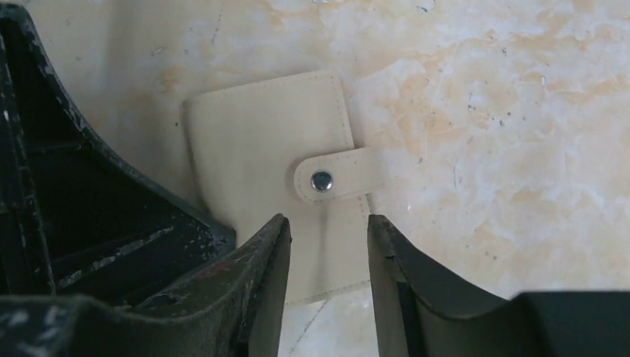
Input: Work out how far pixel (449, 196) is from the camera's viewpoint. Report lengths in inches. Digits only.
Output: 8.6
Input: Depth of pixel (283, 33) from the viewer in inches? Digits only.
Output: 8.2
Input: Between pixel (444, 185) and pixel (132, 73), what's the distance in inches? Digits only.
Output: 6.6
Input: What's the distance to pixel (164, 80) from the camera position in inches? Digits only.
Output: 7.9
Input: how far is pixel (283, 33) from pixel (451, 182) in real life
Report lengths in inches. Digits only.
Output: 4.7
